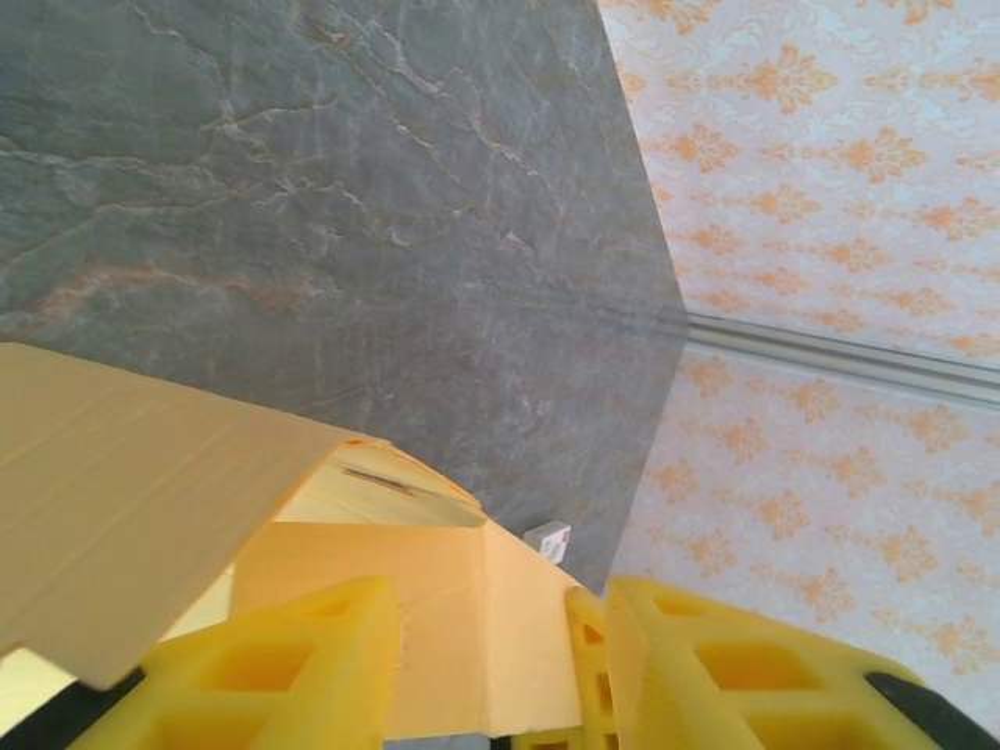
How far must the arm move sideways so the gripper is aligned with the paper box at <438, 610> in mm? 11 to the left
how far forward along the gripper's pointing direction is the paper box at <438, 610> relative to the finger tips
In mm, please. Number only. 11
